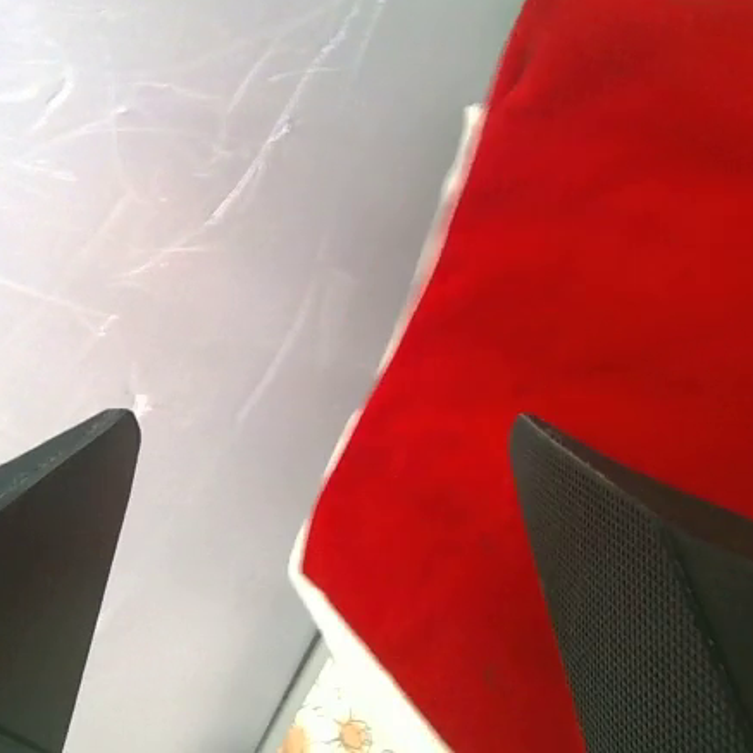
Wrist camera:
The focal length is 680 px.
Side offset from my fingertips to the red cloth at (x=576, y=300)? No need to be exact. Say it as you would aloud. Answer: eight centimetres to the right
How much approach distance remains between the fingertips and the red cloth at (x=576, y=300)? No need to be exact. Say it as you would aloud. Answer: six centimetres
